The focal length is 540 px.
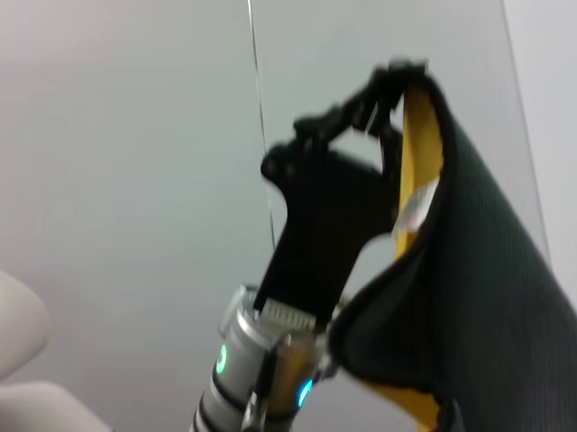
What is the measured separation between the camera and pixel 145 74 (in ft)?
2.404

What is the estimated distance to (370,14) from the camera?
0.774 meters

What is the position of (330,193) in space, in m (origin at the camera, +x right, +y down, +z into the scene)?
(0.020, -0.013, 0.298)

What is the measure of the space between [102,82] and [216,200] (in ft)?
0.720

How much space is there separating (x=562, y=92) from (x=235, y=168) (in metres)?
0.439

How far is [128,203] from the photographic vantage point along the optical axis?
69.8 centimetres

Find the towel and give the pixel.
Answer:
(477, 269)

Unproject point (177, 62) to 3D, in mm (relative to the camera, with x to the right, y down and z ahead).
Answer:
(-158, -209, 739)

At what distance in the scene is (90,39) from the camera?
0.735m

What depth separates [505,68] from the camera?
0.783m

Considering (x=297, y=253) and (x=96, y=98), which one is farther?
(x=96, y=98)

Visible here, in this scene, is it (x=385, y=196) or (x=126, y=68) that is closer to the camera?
(x=385, y=196)

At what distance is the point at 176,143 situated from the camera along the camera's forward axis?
0.718 meters

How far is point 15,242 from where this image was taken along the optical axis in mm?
677

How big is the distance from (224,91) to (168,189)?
0.503 feet

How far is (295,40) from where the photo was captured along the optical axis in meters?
0.756

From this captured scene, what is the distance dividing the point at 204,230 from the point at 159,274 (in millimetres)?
78
